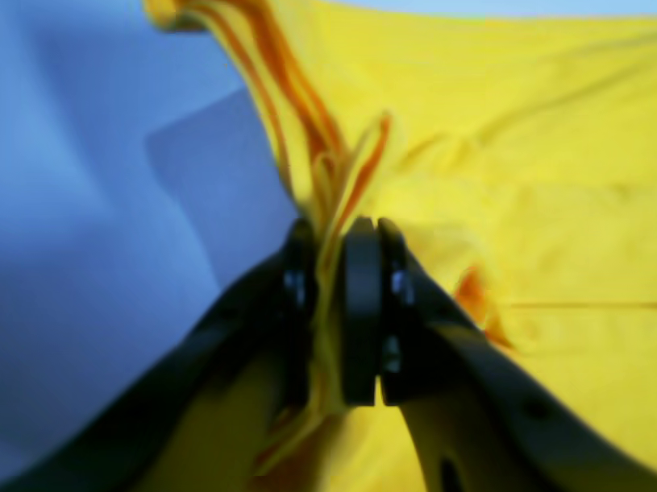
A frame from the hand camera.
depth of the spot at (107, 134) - 0.204 m
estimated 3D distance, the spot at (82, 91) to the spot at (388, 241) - 0.182 m
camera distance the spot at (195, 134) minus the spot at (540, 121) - 0.026 m
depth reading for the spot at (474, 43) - 0.177 m
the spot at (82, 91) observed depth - 0.209 m
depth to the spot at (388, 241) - 0.102 m
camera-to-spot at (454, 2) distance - 0.200 m
